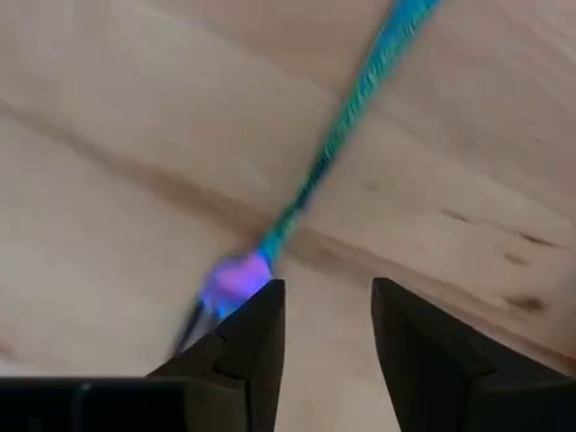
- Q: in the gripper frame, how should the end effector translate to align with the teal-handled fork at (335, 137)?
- Right: 0.3cm, up: 3.7cm.
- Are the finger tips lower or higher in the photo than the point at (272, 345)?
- Higher.
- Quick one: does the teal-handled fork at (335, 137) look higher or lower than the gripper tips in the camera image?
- Higher.
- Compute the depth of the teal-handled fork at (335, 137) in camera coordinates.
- 12.7cm.
